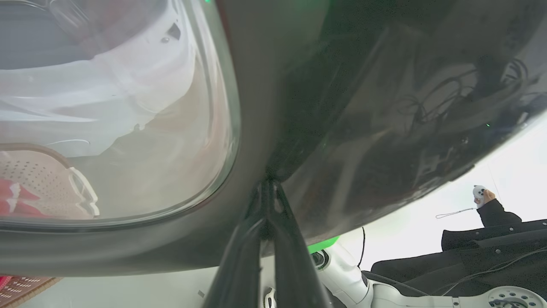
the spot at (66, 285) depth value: 383 mm.
